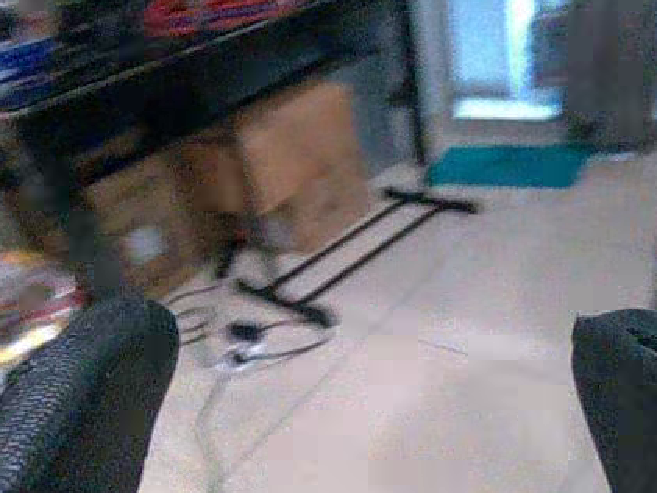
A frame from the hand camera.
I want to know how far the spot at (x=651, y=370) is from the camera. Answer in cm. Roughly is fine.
Estimated at 8cm.
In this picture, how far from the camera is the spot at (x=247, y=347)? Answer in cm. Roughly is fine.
Approximately 141cm.
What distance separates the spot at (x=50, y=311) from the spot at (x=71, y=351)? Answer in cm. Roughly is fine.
Best guess: 127cm.
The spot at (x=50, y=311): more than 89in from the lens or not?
nope
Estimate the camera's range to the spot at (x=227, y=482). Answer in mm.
Around 1146mm.
